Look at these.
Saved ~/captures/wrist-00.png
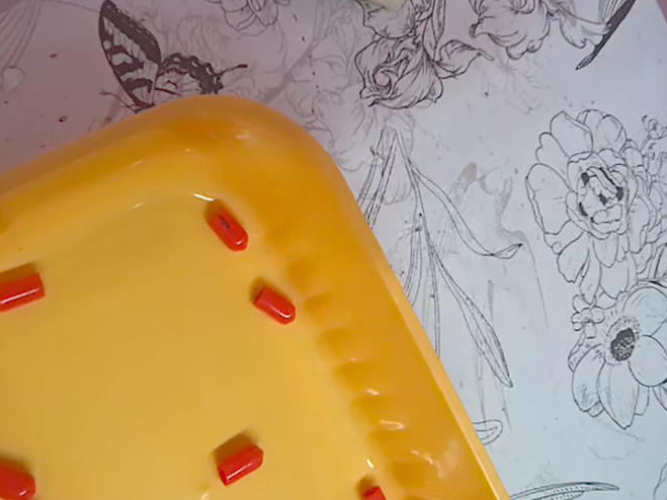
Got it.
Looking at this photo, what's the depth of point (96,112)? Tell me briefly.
Around 28.0 cm.

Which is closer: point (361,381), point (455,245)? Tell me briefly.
It's point (361,381).

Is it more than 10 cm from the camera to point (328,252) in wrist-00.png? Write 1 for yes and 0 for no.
1

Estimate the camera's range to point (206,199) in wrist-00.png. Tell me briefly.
Its depth is about 29.0 cm.

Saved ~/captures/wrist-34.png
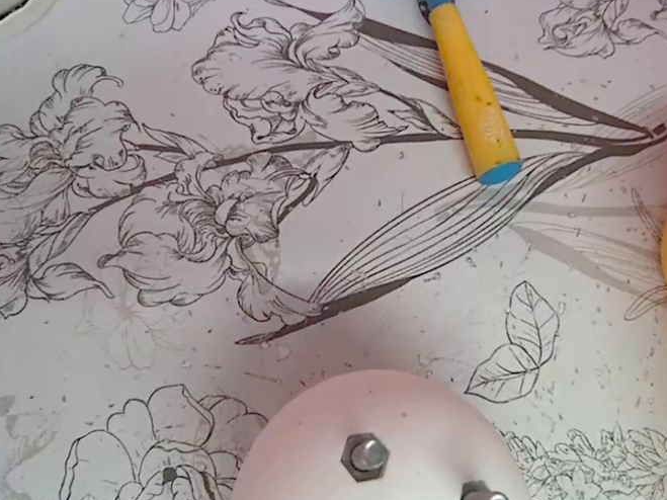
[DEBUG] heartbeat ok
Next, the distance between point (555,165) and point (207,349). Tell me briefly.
Just about 21.5 cm.

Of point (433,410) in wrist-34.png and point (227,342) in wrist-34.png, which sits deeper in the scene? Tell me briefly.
Point (227,342) in wrist-34.png is further away.

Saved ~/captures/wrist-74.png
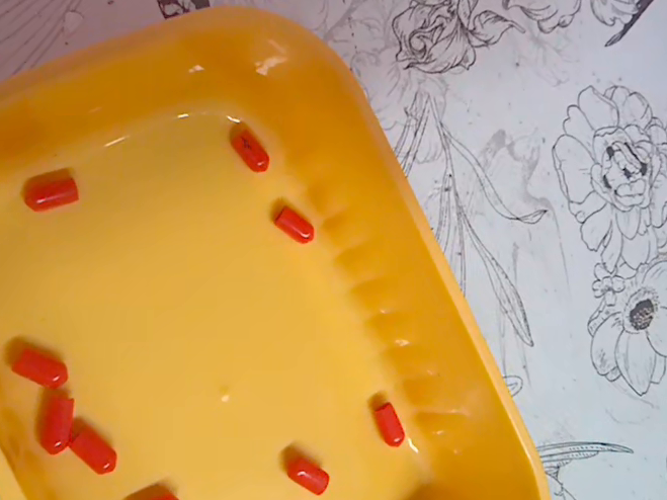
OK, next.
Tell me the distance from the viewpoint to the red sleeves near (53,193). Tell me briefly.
26.0 cm or so.

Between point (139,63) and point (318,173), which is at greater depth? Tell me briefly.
The more distant is point (318,173).

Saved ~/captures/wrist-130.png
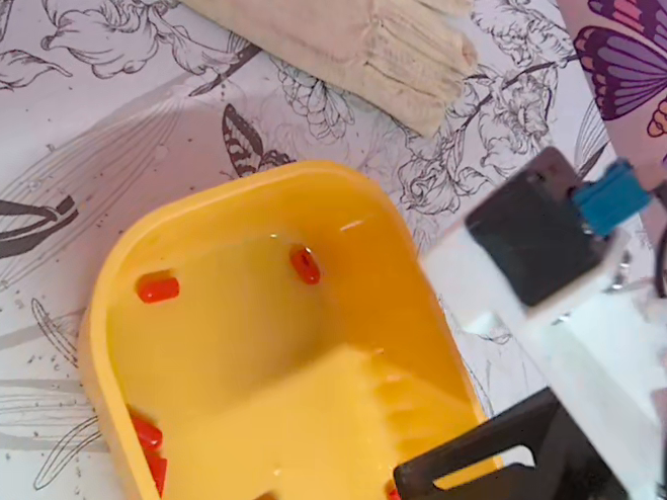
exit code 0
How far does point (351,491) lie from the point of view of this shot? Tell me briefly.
Somewhere near 36.2 cm.

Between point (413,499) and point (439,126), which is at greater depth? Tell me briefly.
My answer is point (439,126).

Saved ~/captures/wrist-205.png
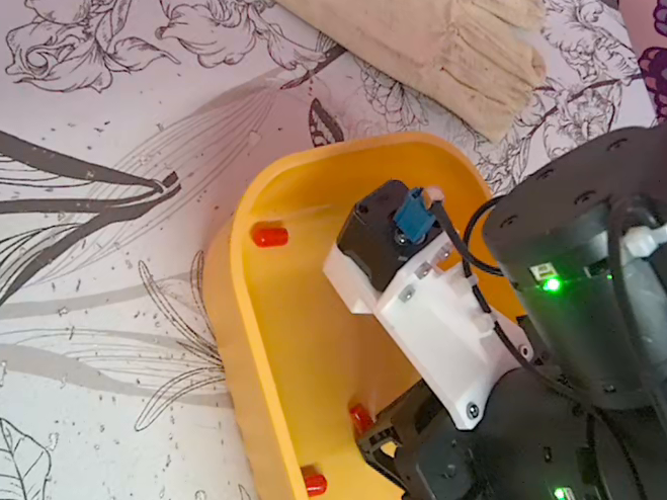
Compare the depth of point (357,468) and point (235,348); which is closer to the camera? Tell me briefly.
Pretty sure it's point (235,348).

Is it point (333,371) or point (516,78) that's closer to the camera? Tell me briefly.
Should be point (333,371).

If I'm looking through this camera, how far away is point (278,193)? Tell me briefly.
The camera is 32.0 cm from point (278,193).

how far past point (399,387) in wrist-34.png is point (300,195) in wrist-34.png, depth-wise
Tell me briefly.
Looks like 12.0 cm.

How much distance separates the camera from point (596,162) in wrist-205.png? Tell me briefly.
Maybe 20.8 cm.

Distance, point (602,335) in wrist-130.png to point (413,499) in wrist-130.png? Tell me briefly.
I get 11.2 cm.

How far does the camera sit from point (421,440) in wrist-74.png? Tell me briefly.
That's 32.0 cm.

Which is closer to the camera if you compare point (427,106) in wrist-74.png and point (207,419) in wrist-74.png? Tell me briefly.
Point (207,419) in wrist-74.png is closest.

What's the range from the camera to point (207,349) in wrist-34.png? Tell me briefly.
The depth is 34.3 cm.

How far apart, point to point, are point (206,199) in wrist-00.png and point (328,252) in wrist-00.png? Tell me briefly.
About 5.9 cm, straight-line.

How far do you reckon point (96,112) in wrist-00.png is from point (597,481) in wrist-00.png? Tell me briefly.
About 30.9 cm.

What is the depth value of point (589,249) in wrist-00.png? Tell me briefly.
Its depth is about 39.8 cm.

